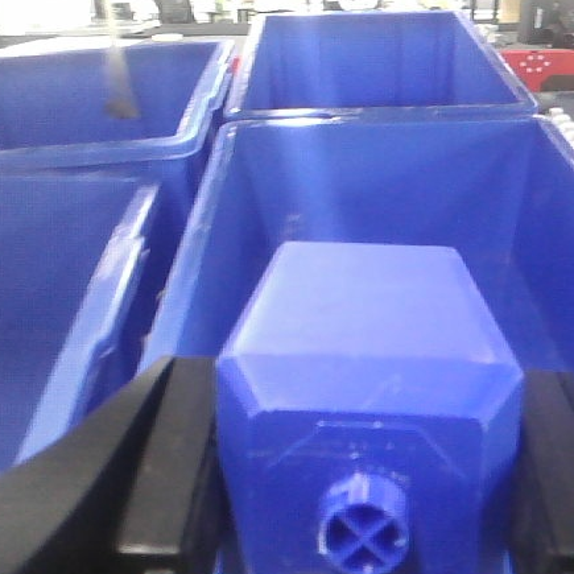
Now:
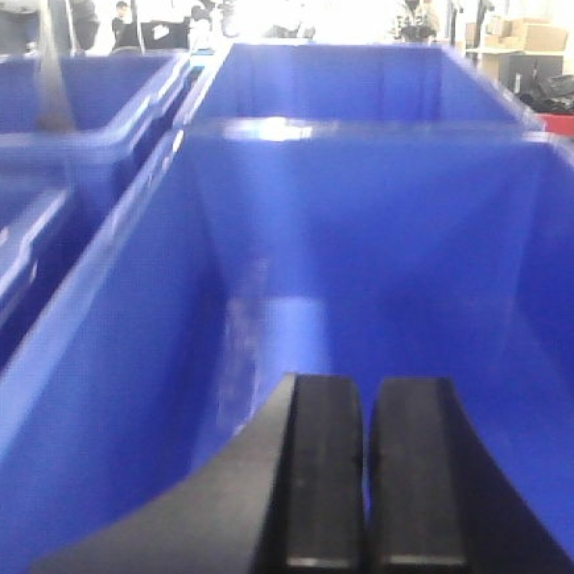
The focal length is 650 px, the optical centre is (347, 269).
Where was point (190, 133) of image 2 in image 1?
[240, 127]
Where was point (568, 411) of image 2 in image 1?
[547, 344]
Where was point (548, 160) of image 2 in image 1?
[536, 137]
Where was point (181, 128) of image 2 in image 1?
[232, 122]
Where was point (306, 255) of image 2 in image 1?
[337, 220]
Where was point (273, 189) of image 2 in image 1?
[309, 168]
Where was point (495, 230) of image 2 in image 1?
[494, 196]
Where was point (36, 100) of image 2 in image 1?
[102, 88]
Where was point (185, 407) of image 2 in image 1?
hidden
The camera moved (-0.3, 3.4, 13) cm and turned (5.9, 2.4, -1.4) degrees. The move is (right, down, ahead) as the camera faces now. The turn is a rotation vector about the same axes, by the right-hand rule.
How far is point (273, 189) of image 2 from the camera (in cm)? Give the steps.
Match in image 1: (309, 168)
Lens distortion: small
Without the rotation = (309, 168) rotated by (-5.9, -2.4, 1.4) degrees = (284, 234)
Disparity in y = 234 - 189 = 45 px
Pixels from centre = 234 - 269 = -35 px
Depth = (focal length · move down - pixels from centre · move ahead) / disparity = (650 · 3.4 - (-35) · 13) / 45 = (2210 - (-455)) / 45 = 2665 / 45 = 59.2 cm
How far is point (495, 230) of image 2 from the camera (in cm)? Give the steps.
Match in image 1: (494, 196)
Lens distortion: small
Without the rotation = (494, 196) rotated by (-5.9, -2.4, 1.4) degrees = (466, 267)
Disparity in y = 267 - 230 = 37 px
Pixels from centre = 267 - 269 = -2 px
Depth = (focal length · move down - pixels from centre · move ahead) / disparity = (650 · 3.4 - (-2) · 13) / 37 = (2210 - (-26)) / 37 = 2236 / 37 = 60.4 cm
